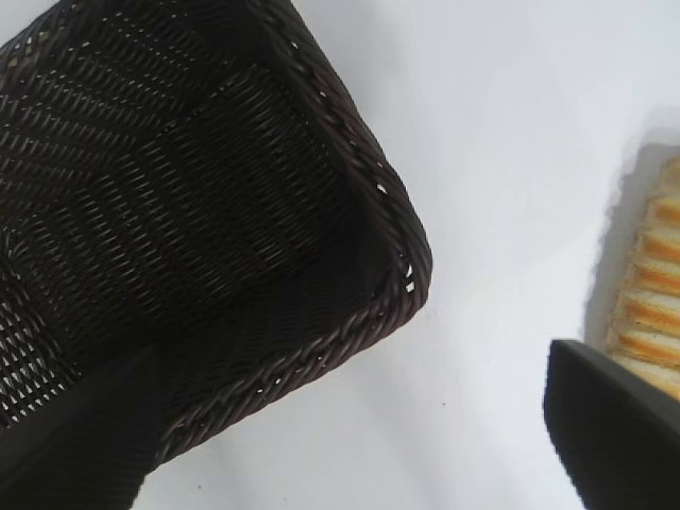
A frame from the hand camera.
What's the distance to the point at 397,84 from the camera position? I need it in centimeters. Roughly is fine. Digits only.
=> 30
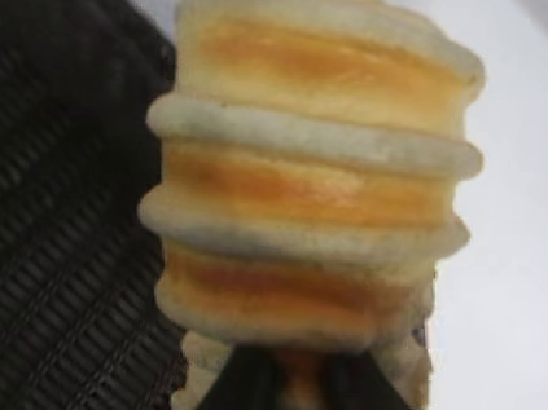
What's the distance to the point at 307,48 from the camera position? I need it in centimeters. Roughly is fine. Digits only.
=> 10
